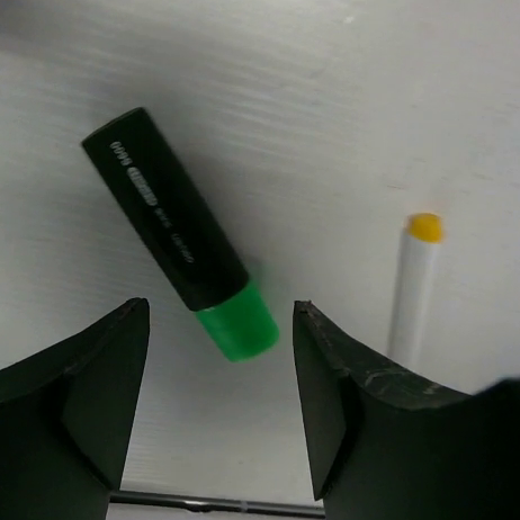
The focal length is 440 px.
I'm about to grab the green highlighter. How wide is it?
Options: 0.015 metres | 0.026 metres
0.026 metres
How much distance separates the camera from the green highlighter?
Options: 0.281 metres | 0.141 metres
0.141 metres
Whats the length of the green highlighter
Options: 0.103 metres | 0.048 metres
0.103 metres
